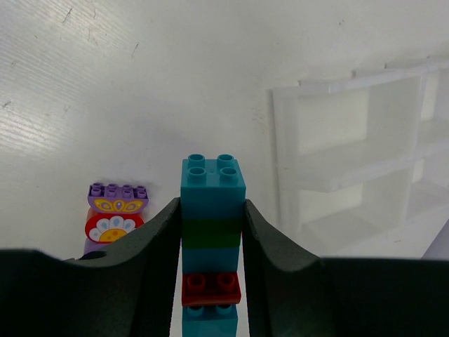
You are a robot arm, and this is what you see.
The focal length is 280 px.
Prompt: Quick check: is the teal lego seen at [212, 184] less than 2 in wide? Return JSON.
Response: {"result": true}

Prompt: How far should the green brick seen at [215, 233] move left/right, up/down and forward/back, in the camera's frame, to reach where the teal lego seen at [212, 184] is? I need it in inches. Count right and up and forward as positive. Return JSON.
Response: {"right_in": 0.0, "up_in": 1.0, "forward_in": -0.4}

